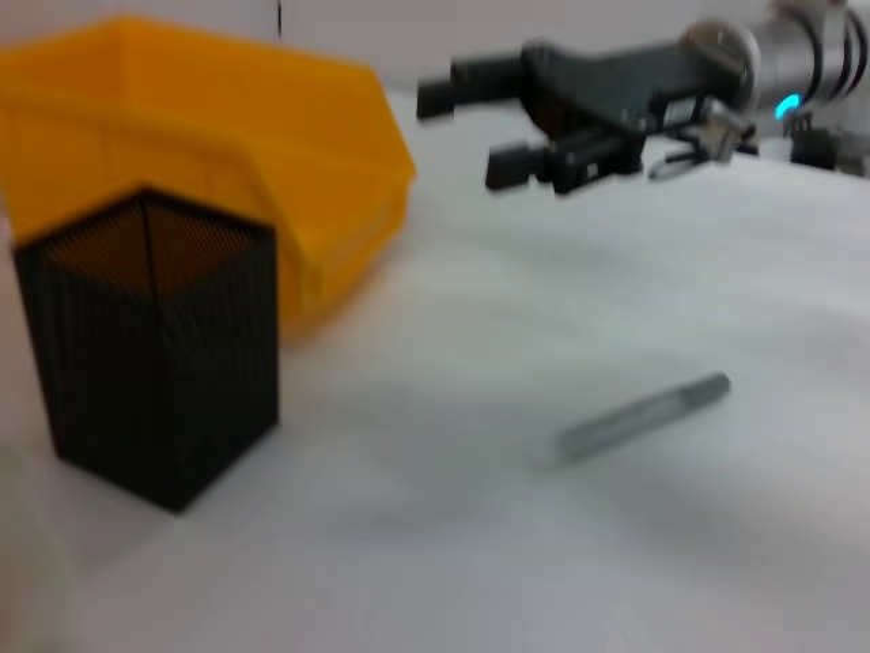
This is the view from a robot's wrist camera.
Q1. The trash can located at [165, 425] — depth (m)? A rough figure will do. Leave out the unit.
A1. 0.32

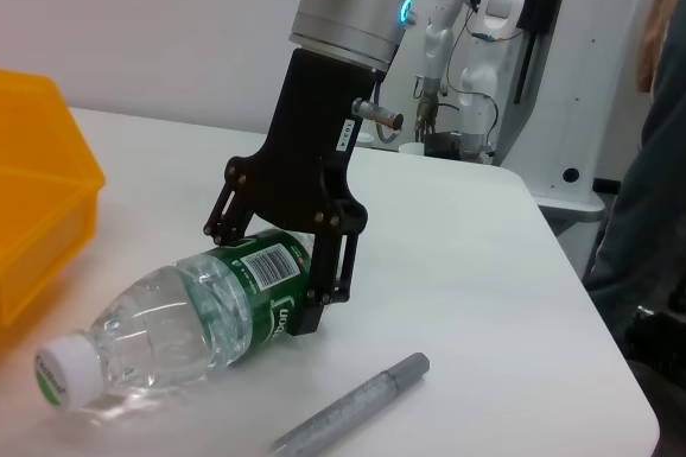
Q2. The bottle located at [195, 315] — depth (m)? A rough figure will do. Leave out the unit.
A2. 0.35

